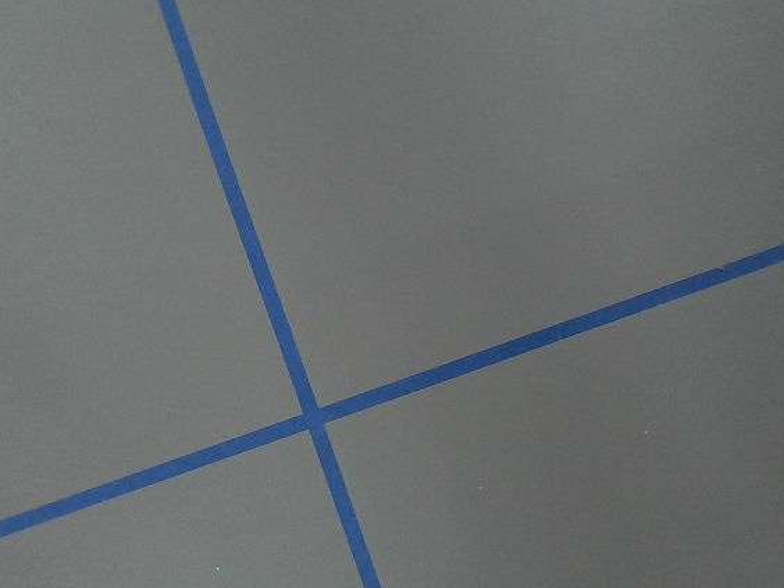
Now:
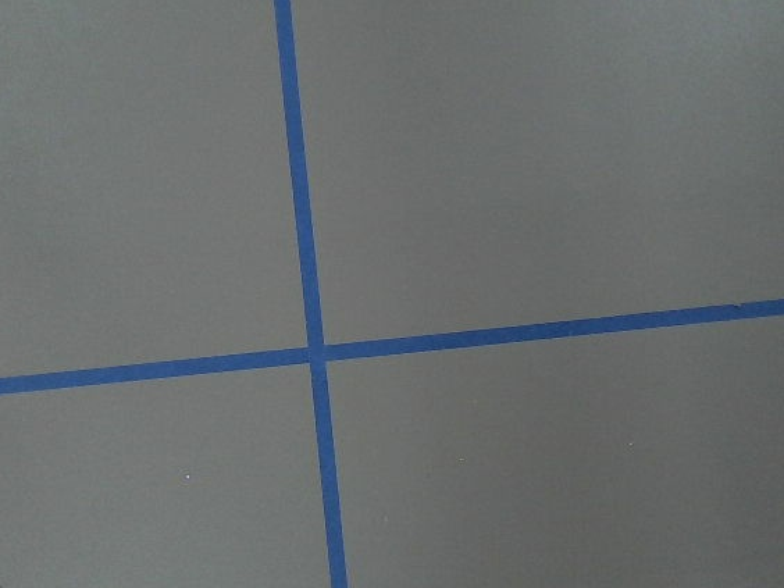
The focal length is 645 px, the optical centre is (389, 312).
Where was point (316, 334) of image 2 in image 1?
[308, 399]
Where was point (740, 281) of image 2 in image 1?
[717, 243]
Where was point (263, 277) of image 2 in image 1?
[242, 355]
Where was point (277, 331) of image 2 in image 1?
[268, 405]
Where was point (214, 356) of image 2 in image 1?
[213, 445]
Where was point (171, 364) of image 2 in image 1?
[173, 463]
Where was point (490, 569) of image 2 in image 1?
out of view
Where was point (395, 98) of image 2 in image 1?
[328, 145]
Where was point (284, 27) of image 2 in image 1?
[201, 102]
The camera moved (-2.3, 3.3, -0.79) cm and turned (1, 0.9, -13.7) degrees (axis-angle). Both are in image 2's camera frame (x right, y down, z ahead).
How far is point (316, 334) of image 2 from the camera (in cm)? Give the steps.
Same point in image 1: (308, 399)
Lens distortion: small
Without the rotation = (308, 399) rotated by (-1, -0.9, 13.7) degrees = (278, 388)
Shift in y = 388 - 334 = 54 px
Pixels from centre = 388 - 312 = 76 px
Depth = (focal length * move down - pixels from centre * move ahead) / shift = (645 * 3.3 - 76 * (-0.79)) / 54 = (2128.5 - (-60.04)) / 54 = 2188.54 / 54 = 40.5 cm
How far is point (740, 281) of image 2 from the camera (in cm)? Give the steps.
Same point in image 1: (717, 243)
Lens distortion: small
Without the rotation = (717, 243) rotated by (-1, -0.9, 13.7) degrees = (710, 332)
Shift in y = 332 - 281 = 51 px
Pixels from centre = 332 - 312 = 20 px
Depth = (focal length * move down - pixels from centre * move ahead) / shift = (645 * 3.3 - 20 * (-0.79)) / 51 = (2128.5 - (-15.8)) / 51 = 2144.3 / 51 = 42.0 cm
